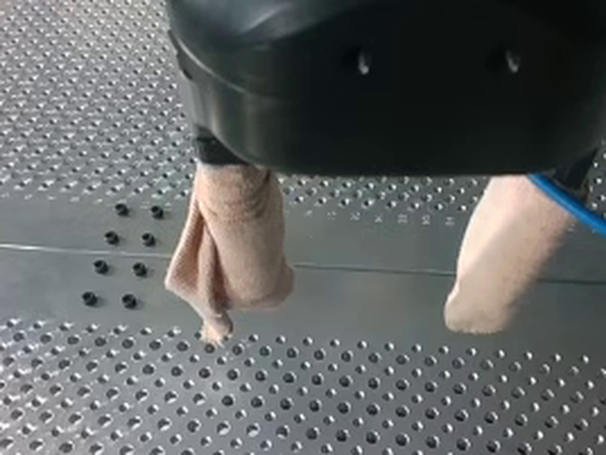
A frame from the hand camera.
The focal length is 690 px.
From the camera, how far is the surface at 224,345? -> roughly 0.502 metres
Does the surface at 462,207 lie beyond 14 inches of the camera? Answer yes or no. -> yes
